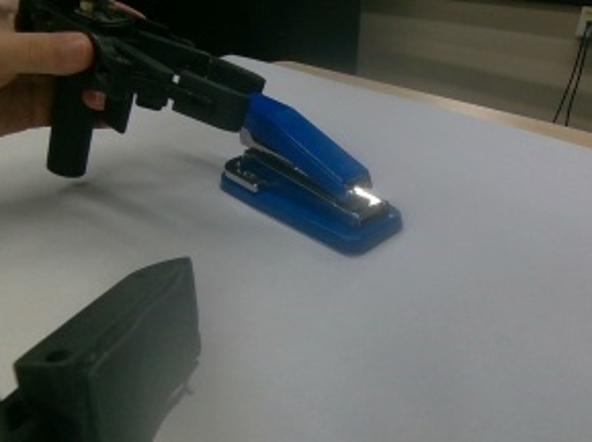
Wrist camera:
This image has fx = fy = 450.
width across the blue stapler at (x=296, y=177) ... 5.6 cm.
